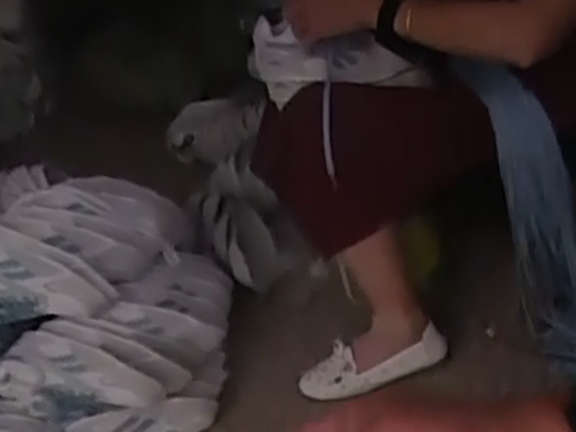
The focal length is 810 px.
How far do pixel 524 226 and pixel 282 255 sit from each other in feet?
1.508

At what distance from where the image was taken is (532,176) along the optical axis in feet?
3.499

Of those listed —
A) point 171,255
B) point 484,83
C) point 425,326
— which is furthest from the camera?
point 171,255

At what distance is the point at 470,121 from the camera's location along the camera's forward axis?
1054mm

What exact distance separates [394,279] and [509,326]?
192 millimetres

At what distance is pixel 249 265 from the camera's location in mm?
1497

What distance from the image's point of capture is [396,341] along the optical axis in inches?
48.82

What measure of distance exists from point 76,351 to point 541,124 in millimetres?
741

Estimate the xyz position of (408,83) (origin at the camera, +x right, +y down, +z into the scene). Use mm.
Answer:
(166, -184, 1115)

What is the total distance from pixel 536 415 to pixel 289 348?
3.520 ft

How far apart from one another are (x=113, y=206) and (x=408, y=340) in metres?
0.505

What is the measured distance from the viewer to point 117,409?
125.3 cm

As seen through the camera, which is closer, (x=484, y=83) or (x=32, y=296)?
(x=484, y=83)

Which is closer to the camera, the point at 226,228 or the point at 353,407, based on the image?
the point at 353,407

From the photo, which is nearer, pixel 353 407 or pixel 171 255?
pixel 353 407

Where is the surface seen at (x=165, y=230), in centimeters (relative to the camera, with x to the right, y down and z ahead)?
(-20.2, 2.7, 145.7)

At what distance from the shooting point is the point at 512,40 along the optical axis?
0.981m

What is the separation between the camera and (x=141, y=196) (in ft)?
4.575

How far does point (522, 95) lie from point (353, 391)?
20.29 inches

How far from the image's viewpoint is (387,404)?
1.211 meters

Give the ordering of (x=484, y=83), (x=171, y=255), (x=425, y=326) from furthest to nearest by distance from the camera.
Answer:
1. (x=171, y=255)
2. (x=425, y=326)
3. (x=484, y=83)

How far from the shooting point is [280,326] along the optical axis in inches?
56.79

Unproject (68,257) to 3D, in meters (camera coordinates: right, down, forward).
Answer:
(-0.310, 0.063, 1.272)
